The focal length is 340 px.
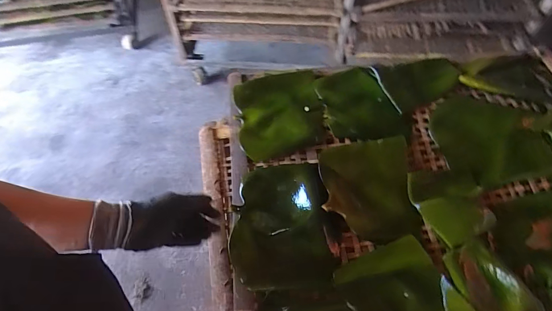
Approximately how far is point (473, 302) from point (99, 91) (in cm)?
238.6

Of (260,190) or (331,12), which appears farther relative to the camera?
(331,12)

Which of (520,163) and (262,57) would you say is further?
(262,57)

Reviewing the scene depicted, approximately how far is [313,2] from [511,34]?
0.999m

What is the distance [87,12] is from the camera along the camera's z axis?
7.294 ft

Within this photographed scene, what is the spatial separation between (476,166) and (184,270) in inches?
48.38

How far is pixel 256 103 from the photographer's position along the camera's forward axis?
0.766 meters

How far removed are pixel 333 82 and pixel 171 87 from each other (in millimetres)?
1699

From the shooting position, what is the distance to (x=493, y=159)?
64.9 cm

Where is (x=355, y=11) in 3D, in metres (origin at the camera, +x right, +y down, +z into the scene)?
(0.400, -0.718, 1.677)

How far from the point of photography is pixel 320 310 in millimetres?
522

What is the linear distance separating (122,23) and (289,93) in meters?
2.018

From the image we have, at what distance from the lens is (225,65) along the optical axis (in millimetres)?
2105

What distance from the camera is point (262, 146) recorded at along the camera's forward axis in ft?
2.260

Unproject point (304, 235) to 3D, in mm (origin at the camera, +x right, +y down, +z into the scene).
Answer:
(50, 139, 584)

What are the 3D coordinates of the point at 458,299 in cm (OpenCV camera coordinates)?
(29.5, 23.3, 54.3)

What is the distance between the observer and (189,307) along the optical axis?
4.477 feet

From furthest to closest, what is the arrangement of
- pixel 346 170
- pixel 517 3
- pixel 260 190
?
pixel 517 3 → pixel 346 170 → pixel 260 190

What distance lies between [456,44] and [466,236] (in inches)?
57.20

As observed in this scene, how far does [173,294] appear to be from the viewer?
1402mm

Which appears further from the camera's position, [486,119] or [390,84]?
[390,84]

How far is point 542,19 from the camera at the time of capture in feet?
5.371

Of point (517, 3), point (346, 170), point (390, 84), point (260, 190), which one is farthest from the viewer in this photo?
point (517, 3)
